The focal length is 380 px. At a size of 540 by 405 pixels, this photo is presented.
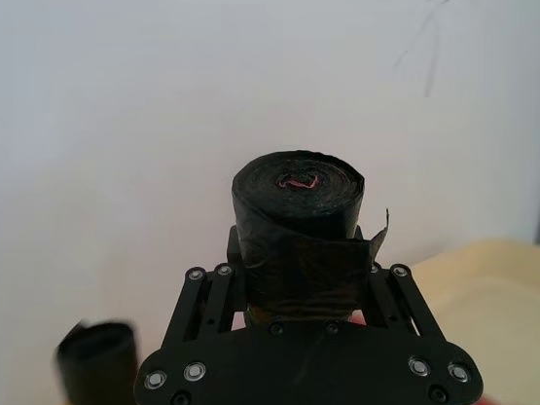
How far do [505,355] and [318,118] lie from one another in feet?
1.390

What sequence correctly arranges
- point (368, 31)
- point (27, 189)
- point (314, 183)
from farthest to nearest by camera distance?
point (368, 31)
point (27, 189)
point (314, 183)

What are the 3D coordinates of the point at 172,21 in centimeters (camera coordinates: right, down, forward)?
(-8.4, -15.7, 33.6)

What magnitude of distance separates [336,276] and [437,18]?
1.646ft

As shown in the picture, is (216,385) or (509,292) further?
(509,292)

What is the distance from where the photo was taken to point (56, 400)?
1.162ft

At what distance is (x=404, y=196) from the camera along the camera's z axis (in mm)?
575

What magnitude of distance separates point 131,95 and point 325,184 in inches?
9.86

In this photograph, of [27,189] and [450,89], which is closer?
[27,189]

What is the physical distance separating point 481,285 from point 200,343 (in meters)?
0.689

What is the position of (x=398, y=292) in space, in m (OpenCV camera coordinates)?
(0.049, 0.034, 0.143)

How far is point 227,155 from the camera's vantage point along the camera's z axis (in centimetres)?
39.8

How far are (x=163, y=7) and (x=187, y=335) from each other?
299 millimetres

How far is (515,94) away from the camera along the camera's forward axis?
0.660 m

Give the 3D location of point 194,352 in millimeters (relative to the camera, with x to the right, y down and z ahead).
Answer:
(-21, 42, 106)

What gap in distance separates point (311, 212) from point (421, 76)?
47.5cm

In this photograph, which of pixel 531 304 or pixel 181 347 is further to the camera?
pixel 531 304

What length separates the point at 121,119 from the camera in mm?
332

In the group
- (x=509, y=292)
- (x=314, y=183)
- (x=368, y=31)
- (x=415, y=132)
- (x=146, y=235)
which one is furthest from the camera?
(x=509, y=292)

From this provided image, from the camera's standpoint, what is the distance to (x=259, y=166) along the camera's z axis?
0.149 meters

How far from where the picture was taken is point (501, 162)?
0.696m

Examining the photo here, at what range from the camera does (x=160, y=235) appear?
1.224 feet

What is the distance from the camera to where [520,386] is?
0.468 m
